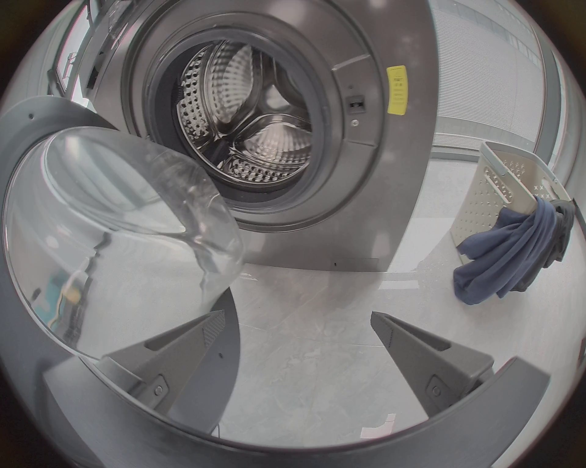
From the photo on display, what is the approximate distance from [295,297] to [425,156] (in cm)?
50.2

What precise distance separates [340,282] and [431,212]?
1.611ft

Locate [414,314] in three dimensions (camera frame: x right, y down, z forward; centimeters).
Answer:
(35.2, 23.6, 36.2)

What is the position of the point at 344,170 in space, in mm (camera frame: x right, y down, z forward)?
(75, -94, 219)

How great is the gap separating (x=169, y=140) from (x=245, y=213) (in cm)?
22.8

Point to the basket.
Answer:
[489,201]

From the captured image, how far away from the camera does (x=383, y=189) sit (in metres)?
0.223

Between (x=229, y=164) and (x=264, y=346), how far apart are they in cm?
61.4

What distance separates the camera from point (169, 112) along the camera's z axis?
195 millimetres

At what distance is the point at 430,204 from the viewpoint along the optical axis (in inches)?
21.85

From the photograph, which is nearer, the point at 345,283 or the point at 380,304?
the point at 380,304

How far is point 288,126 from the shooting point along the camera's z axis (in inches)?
17.01

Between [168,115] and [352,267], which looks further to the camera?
[352,267]

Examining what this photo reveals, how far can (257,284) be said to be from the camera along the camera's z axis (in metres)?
0.582

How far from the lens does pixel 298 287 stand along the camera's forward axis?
0.529m

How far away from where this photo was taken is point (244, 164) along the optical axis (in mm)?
518

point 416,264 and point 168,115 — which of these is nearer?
point 168,115

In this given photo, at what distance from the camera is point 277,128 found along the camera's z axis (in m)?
0.446
